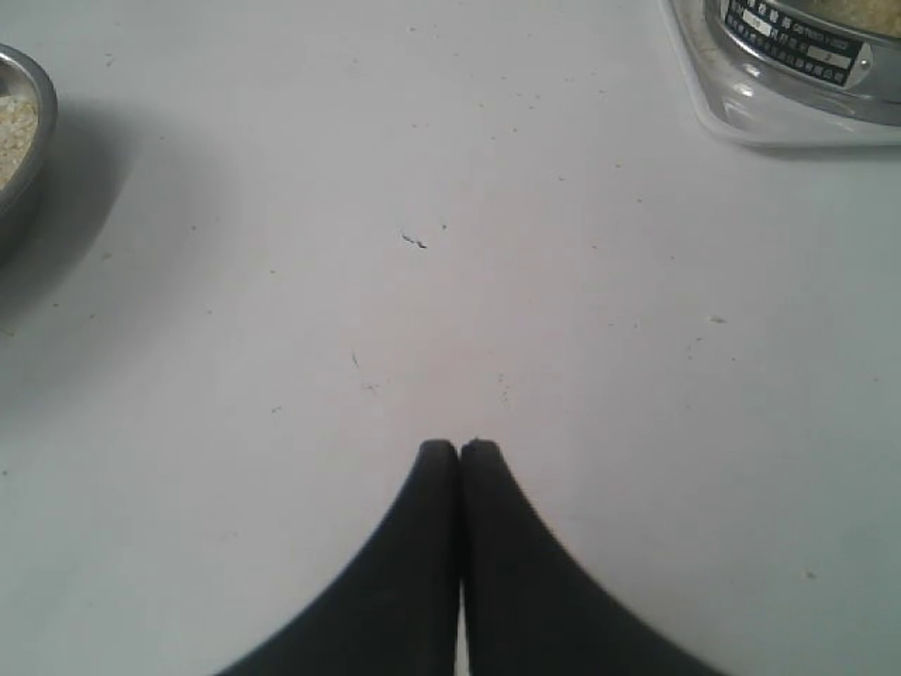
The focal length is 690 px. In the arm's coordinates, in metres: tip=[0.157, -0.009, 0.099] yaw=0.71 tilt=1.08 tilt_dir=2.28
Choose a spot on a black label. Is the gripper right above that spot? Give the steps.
Black label: pixel (814, 52)
Spot straight below the gripper: (451, 663)
Offset right in the picture ≈ 0.180 m
Offset up in the picture ≈ 0.269 m
Picture right, in the arm's axes = (cos(yaw), sin(yaw)) = (cos(0.71), sin(0.71)) = (0.758, 0.652)
Picture up, in the arm's axes = (-sin(yaw), cos(yaw)) = (-0.652, 0.758)
Move = offset right × picture right + offset up × picture up = 0.180 × (0.758, 0.652) + 0.269 × (-0.652, 0.758) = (-0.039, 0.321) m
New position = tip + move = (0.157, -0.009) + (-0.039, 0.321) = (0.118, 0.312) m
Length of the move = √((-0.039)² + 0.321²) = 0.323 m
Lined up (within 0.02 m)? 0.323 ≥ 0.02, so no
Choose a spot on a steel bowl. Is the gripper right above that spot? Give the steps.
Steel bowl: pixel (23, 78)
Spot straight below the gripper: (451, 663)
Offset right in the picture ≈ -0.219 m
Offset up in the picture ≈ 0.267 m
Picture right, in the arm's axes = (cos(yaw), sin(yaw)) = (cos(0.71), sin(0.71)) = (0.758, 0.652)
Picture up, in the arm's axes = (-sin(yaw), cos(yaw)) = (-0.652, 0.758)
Move = offset right × picture right + offset up × picture up = -0.219 × (0.758, 0.652) + 0.267 × (-0.652, 0.758) = (-0.340, 0.060) m
New position = tip + move = (0.157, -0.009) + (-0.340, 0.060) = (-0.183, 0.051) m
Length of the move = √((-0.340)² + 0.060²) = 0.345 m
Lined up (within 0.02 m)? 0.345 ≥ 0.02, so no
